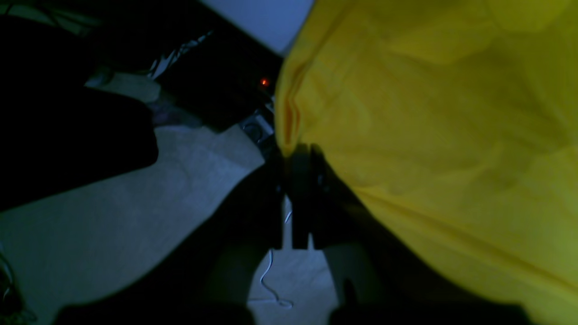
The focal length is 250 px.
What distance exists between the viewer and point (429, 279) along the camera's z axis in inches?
2.10

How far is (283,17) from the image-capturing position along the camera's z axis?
143 millimetres

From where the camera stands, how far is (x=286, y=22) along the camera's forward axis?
0.472 feet

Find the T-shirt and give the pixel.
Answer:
[429, 113]

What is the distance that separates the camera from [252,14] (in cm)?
14.3

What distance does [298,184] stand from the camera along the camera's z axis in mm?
92

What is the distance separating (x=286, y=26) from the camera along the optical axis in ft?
0.473
